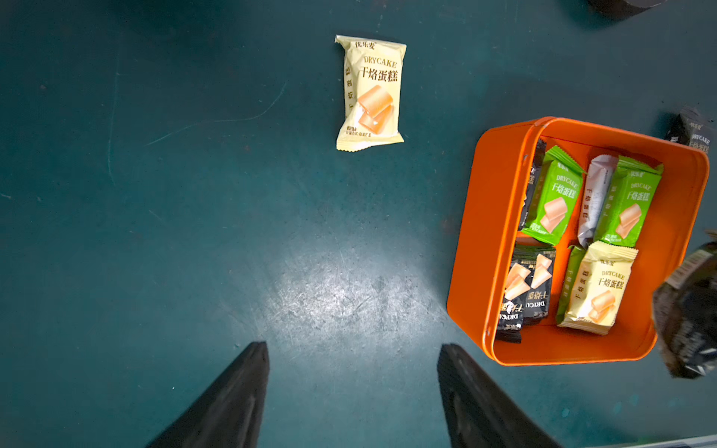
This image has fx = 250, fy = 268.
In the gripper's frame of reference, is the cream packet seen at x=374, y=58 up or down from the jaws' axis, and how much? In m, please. Move the gripper 0.10 m up.
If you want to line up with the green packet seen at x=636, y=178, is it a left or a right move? Going by the photo, right.
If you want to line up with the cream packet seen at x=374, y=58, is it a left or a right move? Going by the photo, right.
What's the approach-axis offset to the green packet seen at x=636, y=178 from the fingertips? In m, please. Roughly 0.15 m ahead of the tips.
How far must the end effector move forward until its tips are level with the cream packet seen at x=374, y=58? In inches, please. Still 6 in.
